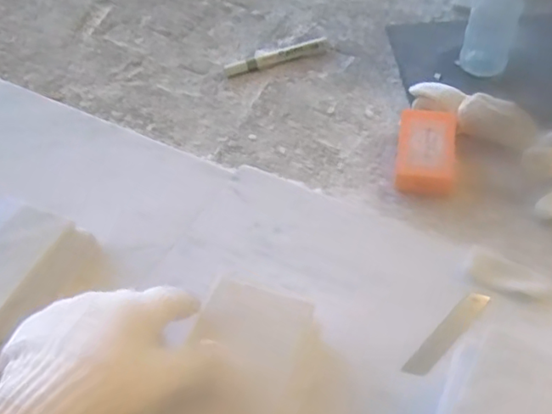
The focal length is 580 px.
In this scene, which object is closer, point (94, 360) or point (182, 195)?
point (94, 360)

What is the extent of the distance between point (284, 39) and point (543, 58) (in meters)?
0.339

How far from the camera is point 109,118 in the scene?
0.695 m

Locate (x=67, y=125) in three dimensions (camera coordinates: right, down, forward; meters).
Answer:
(-0.236, -0.093, 0.669)

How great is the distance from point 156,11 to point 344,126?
35.8cm

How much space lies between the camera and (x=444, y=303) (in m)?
0.493

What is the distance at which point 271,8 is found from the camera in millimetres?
829

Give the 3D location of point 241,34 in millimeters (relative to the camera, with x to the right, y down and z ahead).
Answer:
(-47, -240, 795)

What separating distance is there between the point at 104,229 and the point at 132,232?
0.027m

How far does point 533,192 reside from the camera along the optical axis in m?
0.559

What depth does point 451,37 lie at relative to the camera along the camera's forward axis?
2.478 ft

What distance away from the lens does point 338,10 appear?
0.816m

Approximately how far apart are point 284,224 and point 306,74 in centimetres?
24.5

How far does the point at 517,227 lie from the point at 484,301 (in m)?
0.102

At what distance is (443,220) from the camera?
56.0 cm

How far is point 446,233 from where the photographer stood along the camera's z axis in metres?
0.548

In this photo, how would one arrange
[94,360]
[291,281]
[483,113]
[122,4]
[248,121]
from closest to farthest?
[94,360] → [291,281] → [483,113] → [248,121] → [122,4]

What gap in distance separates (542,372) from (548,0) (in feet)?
2.078

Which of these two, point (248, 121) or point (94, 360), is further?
point (248, 121)

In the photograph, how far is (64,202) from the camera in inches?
23.34

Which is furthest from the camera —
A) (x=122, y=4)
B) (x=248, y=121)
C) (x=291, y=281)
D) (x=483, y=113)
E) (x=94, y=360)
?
(x=122, y=4)

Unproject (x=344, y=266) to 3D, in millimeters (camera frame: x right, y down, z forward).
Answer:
(64, 55, 534)
